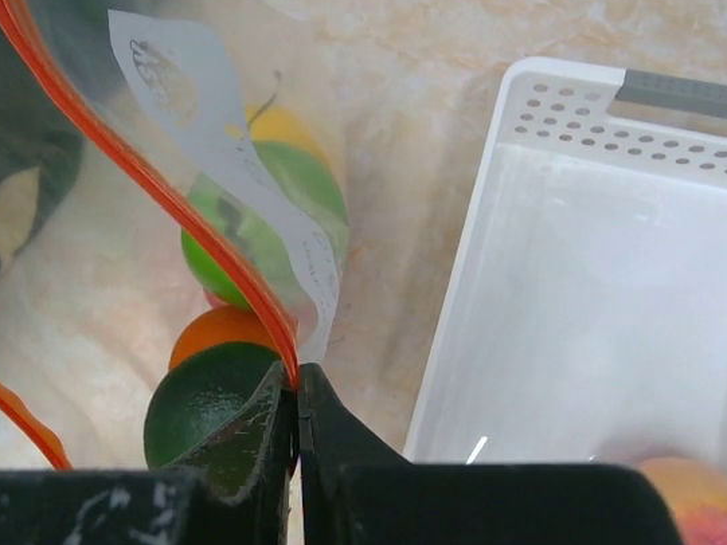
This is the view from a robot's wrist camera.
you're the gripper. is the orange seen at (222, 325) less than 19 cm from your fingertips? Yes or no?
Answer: yes
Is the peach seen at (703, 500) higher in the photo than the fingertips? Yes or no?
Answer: no
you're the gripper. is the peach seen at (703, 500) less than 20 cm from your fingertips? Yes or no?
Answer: no
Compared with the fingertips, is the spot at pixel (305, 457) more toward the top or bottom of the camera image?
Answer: bottom
